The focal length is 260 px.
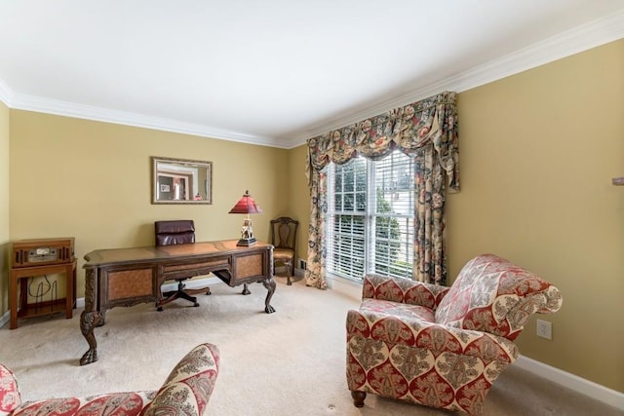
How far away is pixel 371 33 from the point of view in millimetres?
1838

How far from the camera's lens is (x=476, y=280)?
166 centimetres

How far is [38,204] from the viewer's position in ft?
9.82

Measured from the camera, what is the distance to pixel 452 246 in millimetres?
2510

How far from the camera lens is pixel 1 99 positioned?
106 inches

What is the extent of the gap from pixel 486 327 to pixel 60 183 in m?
4.34

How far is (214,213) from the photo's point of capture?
412 centimetres

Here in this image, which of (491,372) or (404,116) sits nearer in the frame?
(491,372)

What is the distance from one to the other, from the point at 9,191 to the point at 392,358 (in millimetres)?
4133

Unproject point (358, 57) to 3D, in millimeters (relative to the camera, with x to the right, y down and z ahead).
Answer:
(379, -1227, 2150)

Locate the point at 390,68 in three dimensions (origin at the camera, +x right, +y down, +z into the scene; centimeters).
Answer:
(69, -123, 231)

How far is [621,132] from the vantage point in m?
1.66

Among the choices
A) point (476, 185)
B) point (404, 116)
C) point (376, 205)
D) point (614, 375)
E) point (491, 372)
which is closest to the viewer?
point (491, 372)

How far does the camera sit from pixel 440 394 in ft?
4.82

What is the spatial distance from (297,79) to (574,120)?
217 centimetres

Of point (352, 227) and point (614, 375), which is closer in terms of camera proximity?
point (614, 375)

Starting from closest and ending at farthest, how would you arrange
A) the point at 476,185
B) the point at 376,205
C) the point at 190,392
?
the point at 190,392 → the point at 476,185 → the point at 376,205

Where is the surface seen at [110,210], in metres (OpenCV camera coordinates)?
(-2.58, 0.04, 3.37)

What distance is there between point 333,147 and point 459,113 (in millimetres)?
1646

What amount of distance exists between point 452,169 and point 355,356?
1822mm

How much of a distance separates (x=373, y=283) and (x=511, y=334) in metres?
1.07

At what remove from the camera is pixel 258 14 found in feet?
5.44
